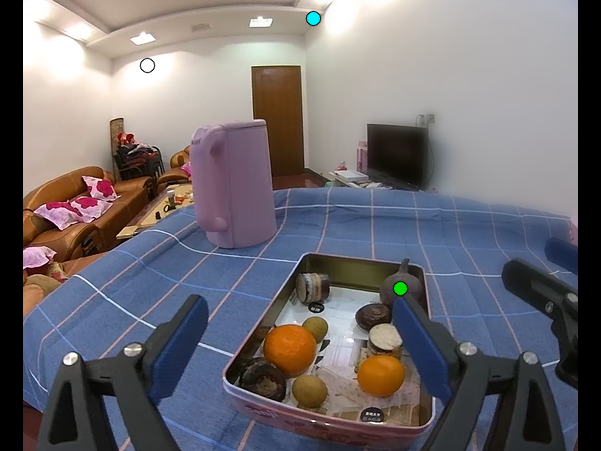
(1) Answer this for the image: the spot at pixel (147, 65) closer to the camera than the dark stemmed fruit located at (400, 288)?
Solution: no
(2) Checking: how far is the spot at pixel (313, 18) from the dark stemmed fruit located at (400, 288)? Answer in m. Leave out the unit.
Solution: 4.24
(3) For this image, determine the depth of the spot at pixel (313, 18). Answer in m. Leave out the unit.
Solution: 2.90
